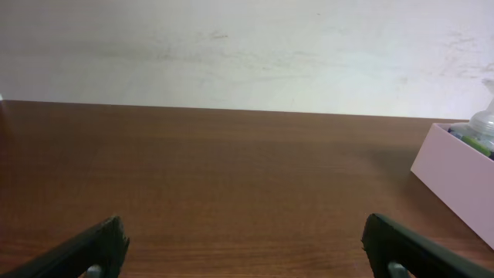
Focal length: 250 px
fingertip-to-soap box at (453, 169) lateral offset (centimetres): right by 29.6
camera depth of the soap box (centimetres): 35.6
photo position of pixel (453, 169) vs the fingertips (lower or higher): higher
